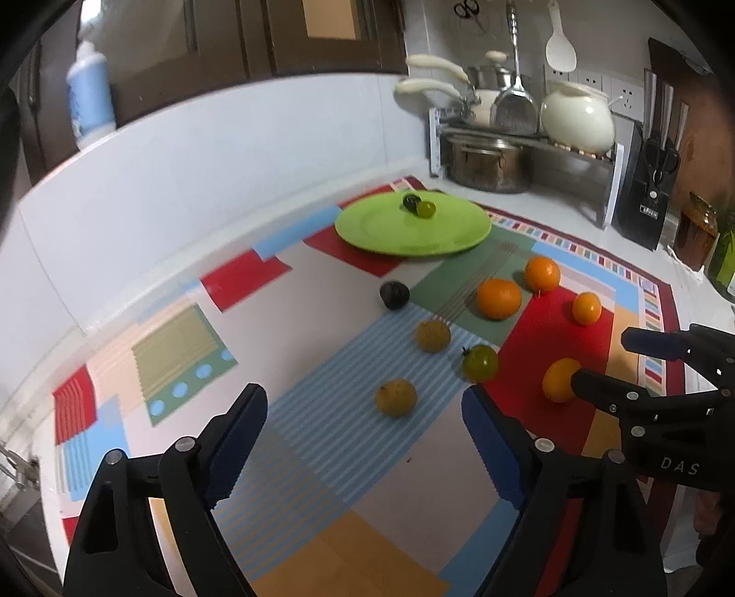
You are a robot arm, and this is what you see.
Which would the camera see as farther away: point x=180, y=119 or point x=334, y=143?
point x=334, y=143
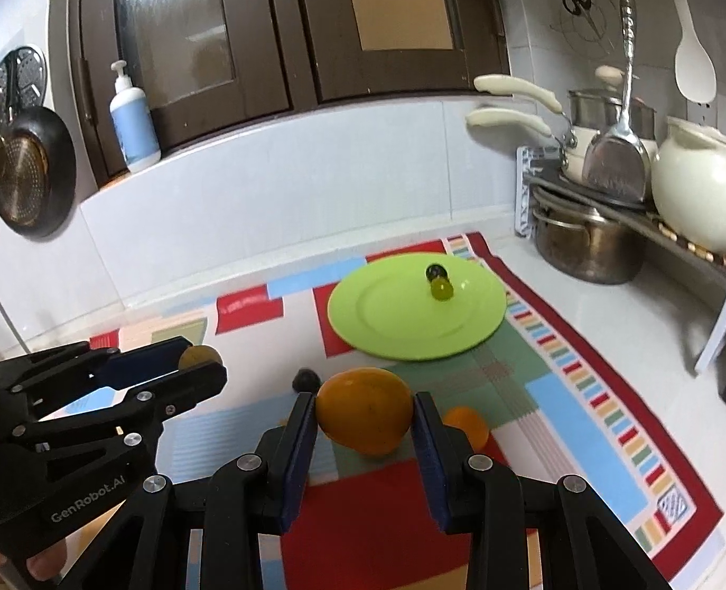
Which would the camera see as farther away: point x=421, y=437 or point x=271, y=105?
point x=271, y=105
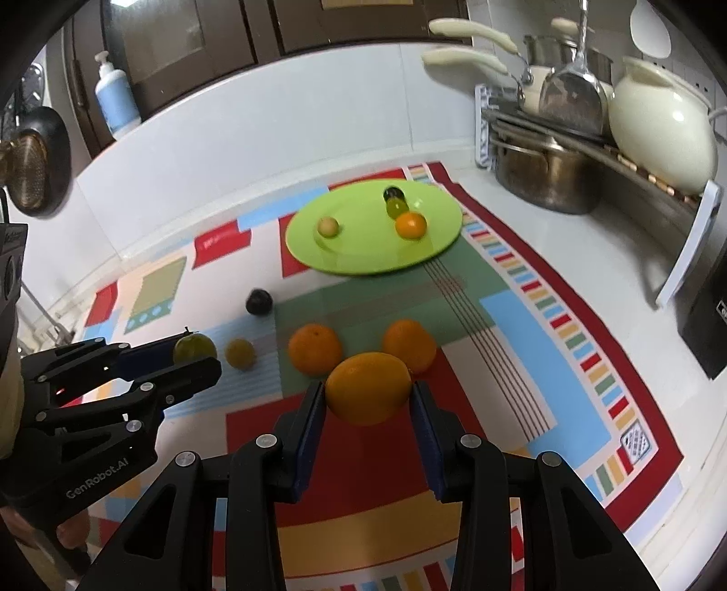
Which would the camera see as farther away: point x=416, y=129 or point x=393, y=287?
point x=416, y=129
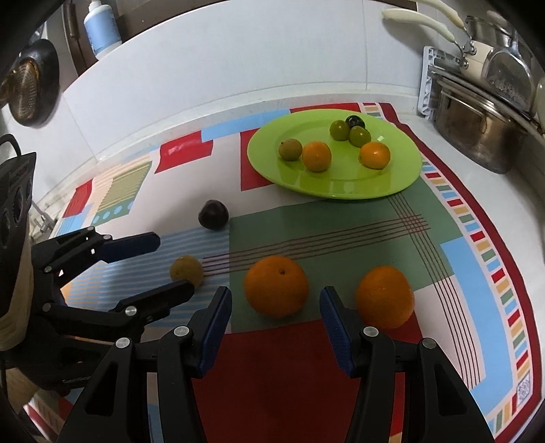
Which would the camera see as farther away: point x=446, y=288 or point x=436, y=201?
point x=436, y=201
